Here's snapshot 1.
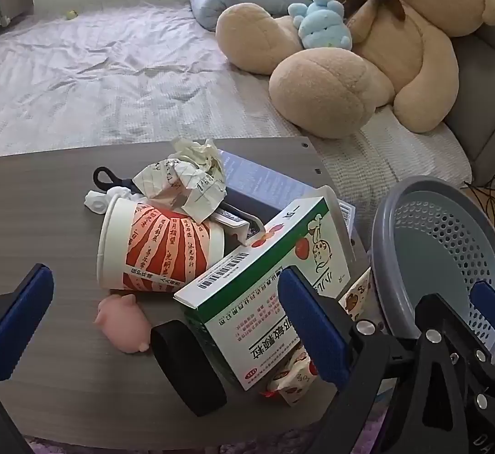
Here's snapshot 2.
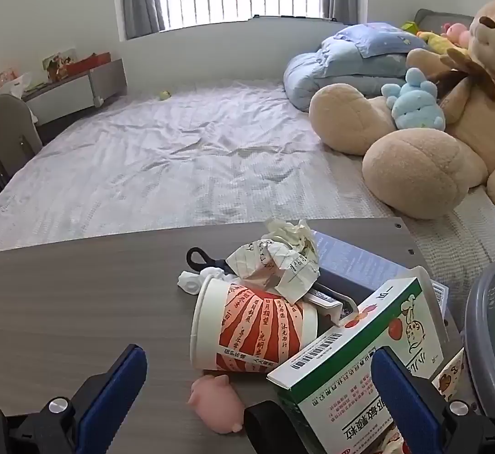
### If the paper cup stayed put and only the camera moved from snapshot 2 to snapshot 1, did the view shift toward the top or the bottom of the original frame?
the bottom

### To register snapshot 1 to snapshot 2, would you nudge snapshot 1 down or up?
down

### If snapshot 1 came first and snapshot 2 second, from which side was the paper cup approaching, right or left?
left

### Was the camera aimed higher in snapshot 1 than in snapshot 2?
no

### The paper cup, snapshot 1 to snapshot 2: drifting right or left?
right

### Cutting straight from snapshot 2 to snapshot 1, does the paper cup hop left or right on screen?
left

